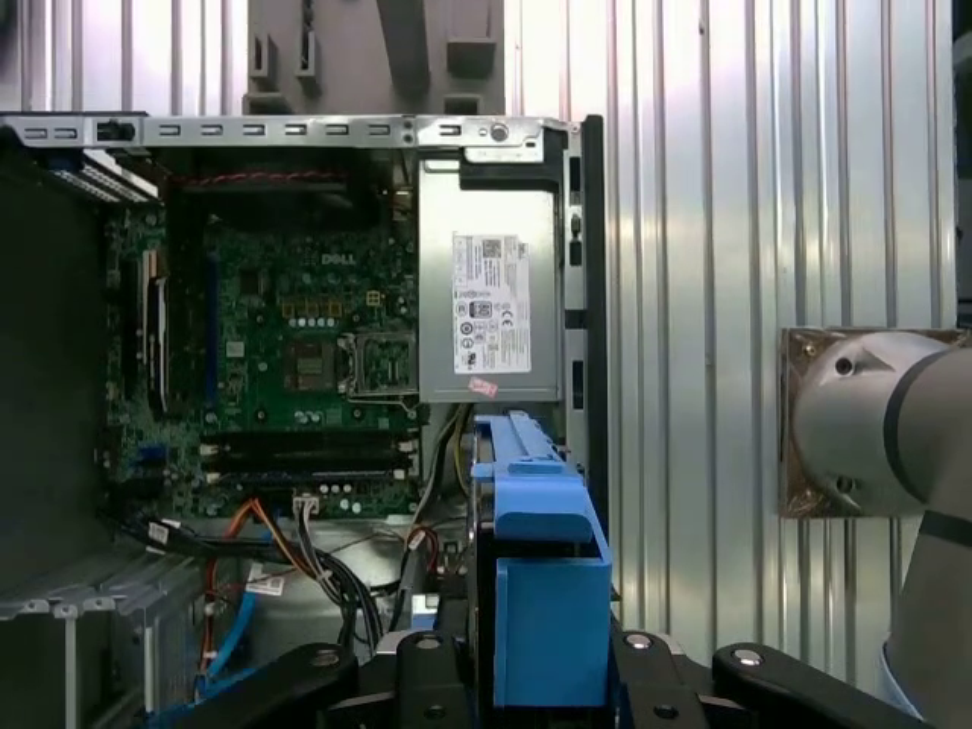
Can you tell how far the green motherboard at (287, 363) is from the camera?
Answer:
Close to 471 mm.
